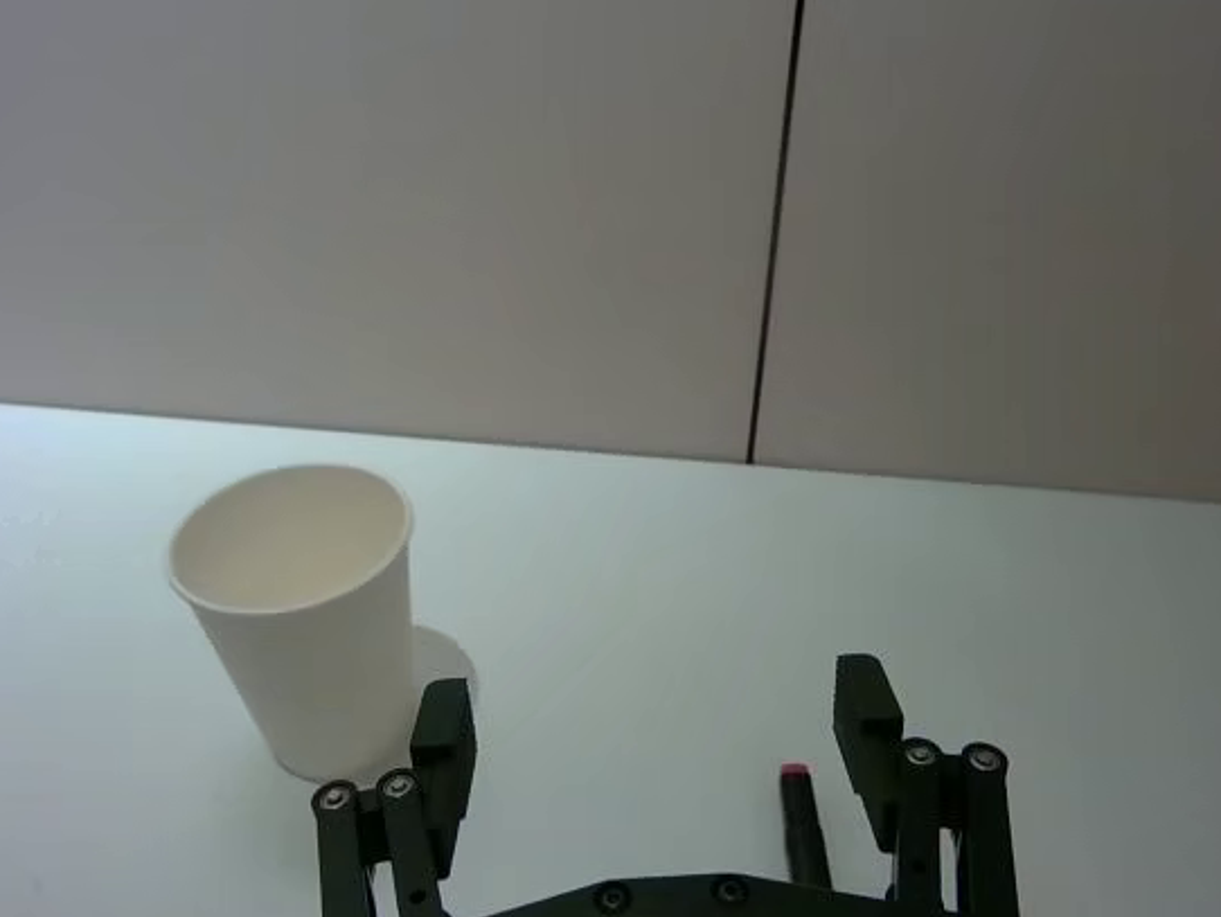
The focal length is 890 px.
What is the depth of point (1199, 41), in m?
0.39
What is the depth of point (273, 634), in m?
0.31
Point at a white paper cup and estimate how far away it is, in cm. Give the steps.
Location: (300, 613)
Opposite edges: (229, 675), (408, 570)
Size in pixels = √((408 - 229)² + (675 - 570)²) = 208 px
True size ≈ 7.7 cm
Depth = focal length × true size / size in pixels = 890 × 7.7 / 208 = 32.9 cm
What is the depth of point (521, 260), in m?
0.51
